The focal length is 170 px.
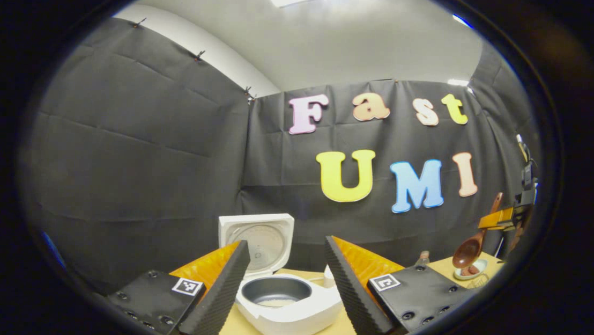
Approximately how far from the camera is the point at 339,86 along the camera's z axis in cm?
122.1

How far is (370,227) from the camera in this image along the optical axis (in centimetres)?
90.9

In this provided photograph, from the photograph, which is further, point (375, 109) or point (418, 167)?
point (375, 109)

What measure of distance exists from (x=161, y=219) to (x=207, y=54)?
82.53 inches

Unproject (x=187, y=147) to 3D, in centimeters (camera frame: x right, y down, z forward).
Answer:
(-62.7, -13.2, 84.0)

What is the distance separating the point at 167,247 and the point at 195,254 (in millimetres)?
202

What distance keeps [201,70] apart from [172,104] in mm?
425

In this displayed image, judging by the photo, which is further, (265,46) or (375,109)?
(265,46)

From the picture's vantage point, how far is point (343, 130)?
1.10 m

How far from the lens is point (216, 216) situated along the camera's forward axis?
0.99 m

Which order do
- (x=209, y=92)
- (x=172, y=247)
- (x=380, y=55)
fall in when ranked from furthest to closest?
(x=380, y=55), (x=209, y=92), (x=172, y=247)

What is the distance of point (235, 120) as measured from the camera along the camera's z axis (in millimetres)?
1261

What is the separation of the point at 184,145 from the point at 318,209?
0.91 m

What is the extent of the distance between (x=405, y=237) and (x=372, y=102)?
3.440 ft

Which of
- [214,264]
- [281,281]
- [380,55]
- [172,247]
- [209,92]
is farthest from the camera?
[380,55]

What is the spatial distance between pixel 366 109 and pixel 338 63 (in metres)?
1.78

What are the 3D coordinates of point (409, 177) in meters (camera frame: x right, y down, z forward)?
(0.707, 0.076, 0.903)

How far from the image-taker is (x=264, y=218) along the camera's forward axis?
1.709 feet

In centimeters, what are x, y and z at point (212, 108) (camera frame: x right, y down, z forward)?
(-58.7, -46.9, 102.7)

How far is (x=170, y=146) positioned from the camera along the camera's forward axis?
729 millimetres

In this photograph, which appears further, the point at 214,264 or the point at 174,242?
the point at 174,242

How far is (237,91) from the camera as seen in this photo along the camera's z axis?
4.252 ft

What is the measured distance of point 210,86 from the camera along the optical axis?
1.00m
